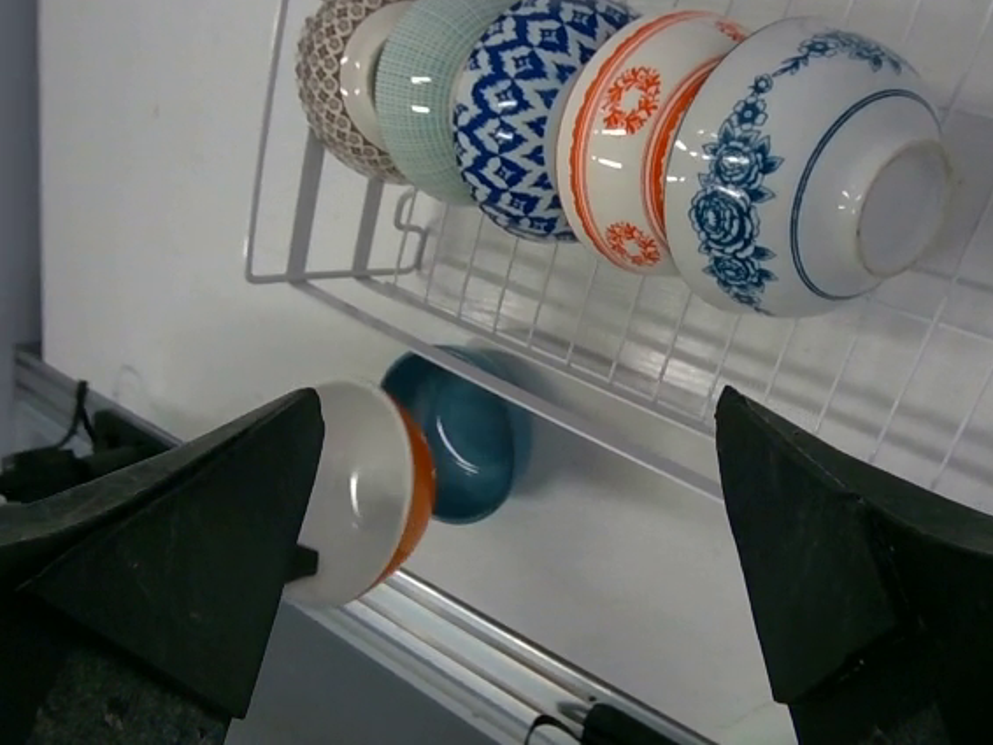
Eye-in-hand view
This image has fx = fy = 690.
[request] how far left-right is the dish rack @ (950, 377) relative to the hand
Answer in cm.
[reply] Around 20.0 cm right.
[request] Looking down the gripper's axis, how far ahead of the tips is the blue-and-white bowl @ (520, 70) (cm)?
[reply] Still 17.0 cm.
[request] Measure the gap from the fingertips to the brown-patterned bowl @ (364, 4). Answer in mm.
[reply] 256 mm away.
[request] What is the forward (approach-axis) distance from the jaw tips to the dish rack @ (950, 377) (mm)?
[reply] Close to 109 mm.
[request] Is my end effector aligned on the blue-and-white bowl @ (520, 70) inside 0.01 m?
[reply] no
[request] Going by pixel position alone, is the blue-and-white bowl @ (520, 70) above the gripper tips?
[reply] Yes.
